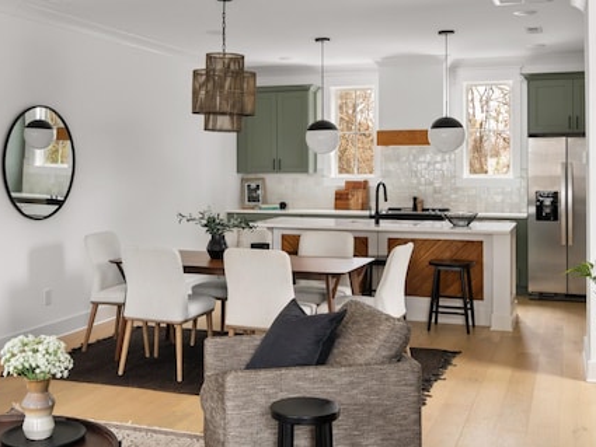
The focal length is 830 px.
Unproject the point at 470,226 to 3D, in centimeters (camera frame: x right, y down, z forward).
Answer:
(151, 2, 732)

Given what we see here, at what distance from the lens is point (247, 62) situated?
9.41m

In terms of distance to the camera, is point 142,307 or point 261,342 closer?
point 261,342

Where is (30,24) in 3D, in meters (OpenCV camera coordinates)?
(-2.01, -1.50, 6.13)

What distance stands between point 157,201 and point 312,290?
2.64 m

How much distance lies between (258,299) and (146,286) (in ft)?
2.53

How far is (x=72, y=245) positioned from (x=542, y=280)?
4.83 meters

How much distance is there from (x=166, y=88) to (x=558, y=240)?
432 cm

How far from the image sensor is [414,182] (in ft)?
31.6

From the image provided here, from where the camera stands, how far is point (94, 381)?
533cm

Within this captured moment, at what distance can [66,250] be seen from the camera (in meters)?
6.66

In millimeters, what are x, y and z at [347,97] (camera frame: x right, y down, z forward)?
(593, -1527, 9995)

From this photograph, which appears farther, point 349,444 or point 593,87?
point 593,87

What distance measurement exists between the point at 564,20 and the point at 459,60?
2388 mm

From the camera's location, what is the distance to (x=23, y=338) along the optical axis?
2.95m

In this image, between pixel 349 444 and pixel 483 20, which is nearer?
pixel 349 444

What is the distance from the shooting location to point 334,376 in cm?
305

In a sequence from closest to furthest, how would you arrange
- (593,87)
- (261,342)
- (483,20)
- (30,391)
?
(30,391) < (261,342) < (593,87) < (483,20)

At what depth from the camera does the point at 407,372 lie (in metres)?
3.14

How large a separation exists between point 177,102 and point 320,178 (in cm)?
227

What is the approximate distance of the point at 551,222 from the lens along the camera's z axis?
8.67 meters

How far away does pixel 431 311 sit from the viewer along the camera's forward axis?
23.4 ft

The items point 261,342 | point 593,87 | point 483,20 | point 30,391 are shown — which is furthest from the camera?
point 483,20
